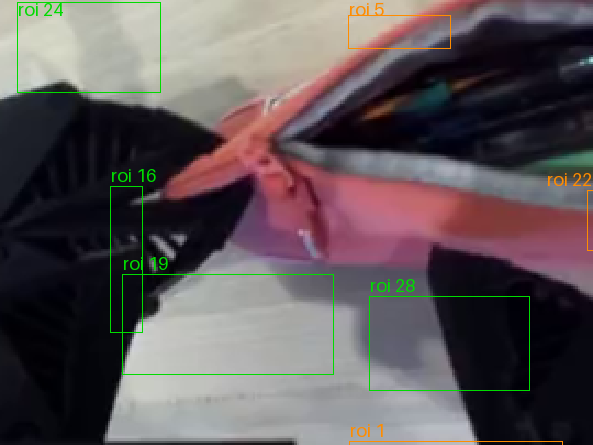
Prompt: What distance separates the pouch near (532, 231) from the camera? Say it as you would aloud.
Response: eight inches

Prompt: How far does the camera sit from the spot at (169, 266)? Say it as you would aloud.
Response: nine inches

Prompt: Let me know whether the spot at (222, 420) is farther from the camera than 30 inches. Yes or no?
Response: no

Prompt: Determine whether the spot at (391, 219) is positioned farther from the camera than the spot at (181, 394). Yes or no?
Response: no

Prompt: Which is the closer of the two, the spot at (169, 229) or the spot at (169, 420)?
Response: the spot at (169, 229)

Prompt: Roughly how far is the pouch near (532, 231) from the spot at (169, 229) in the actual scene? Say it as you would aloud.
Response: five inches

